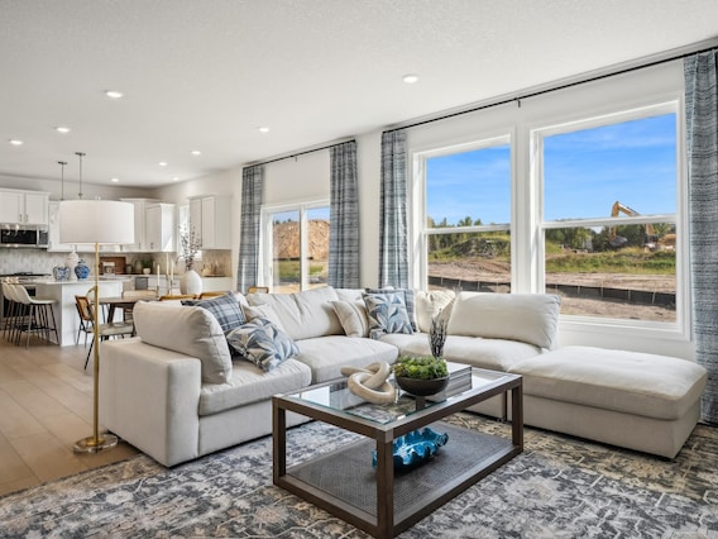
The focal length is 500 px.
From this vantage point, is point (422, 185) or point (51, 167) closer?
point (422, 185)

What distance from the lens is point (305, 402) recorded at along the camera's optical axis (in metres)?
2.43

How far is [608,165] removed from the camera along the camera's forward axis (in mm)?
4231

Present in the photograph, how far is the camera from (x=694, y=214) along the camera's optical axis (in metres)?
3.52

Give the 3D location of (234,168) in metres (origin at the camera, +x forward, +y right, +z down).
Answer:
(8.07, -2.02, -1.63)

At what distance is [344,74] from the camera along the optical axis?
160 inches

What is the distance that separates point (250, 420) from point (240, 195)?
5.49 m

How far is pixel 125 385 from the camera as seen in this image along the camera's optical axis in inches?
120

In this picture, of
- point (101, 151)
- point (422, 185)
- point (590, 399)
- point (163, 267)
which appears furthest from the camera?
point (163, 267)

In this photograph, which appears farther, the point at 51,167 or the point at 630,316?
the point at 51,167

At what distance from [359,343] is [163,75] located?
2.70 m

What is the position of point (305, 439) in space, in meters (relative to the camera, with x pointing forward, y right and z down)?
(3.16, -0.34, 1.08)

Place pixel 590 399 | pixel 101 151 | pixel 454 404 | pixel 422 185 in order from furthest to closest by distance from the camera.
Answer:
1. pixel 101 151
2. pixel 422 185
3. pixel 590 399
4. pixel 454 404

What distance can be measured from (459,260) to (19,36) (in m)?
4.12

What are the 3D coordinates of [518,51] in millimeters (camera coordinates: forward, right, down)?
(3617, 1166, -1590)

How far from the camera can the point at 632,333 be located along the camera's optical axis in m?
3.97

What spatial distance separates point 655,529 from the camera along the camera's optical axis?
2083 mm

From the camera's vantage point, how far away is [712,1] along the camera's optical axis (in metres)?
2.96

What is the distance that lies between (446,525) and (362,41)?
301 centimetres

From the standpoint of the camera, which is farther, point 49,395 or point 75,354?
point 75,354

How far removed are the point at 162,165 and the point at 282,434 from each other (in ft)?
21.0

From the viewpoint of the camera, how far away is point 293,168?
700 centimetres

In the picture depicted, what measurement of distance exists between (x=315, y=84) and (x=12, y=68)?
2362 millimetres
